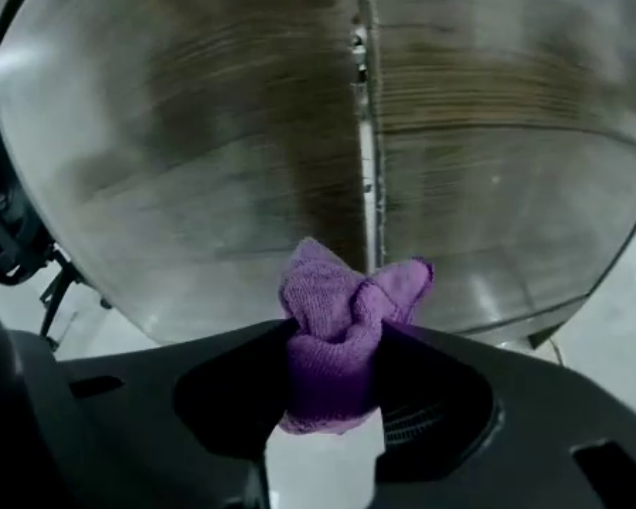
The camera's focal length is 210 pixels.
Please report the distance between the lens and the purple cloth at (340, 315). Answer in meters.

0.092

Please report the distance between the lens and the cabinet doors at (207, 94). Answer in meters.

0.084

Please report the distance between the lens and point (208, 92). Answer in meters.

0.083

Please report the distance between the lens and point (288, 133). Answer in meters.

0.097

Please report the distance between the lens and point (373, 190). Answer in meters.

0.116

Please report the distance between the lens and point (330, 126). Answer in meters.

0.094

